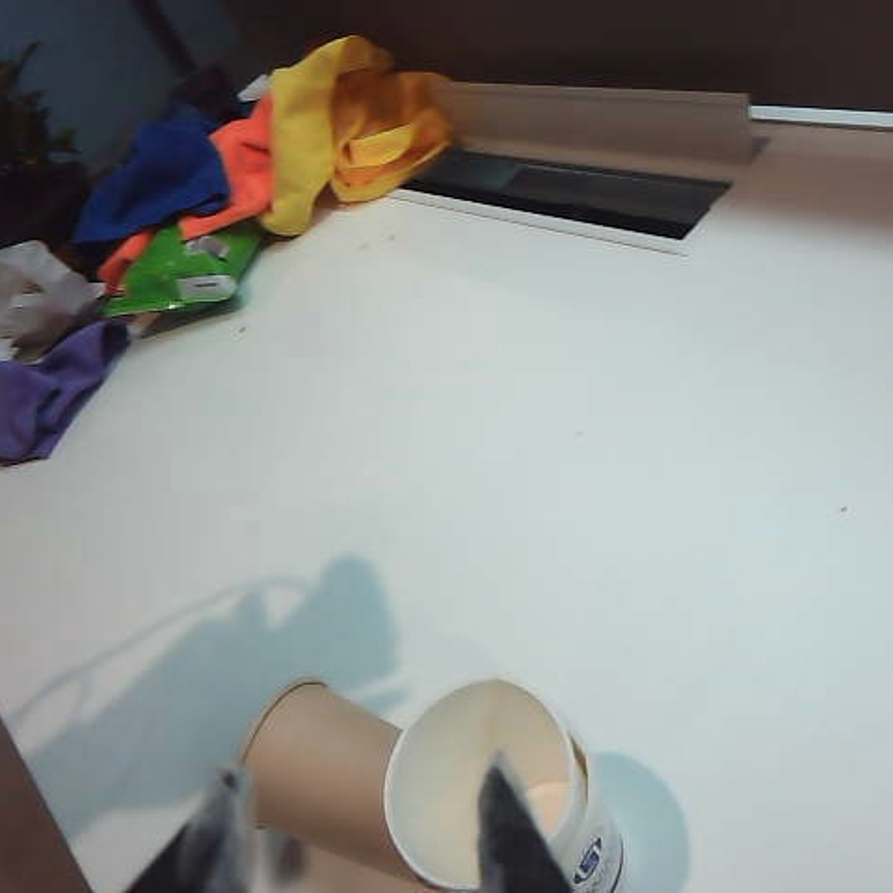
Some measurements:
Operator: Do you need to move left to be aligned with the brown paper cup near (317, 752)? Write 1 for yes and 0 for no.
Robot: 1
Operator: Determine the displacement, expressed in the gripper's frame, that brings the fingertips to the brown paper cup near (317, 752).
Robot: left: 0.057 m, down: 0.246 m and forward: 0.197 m
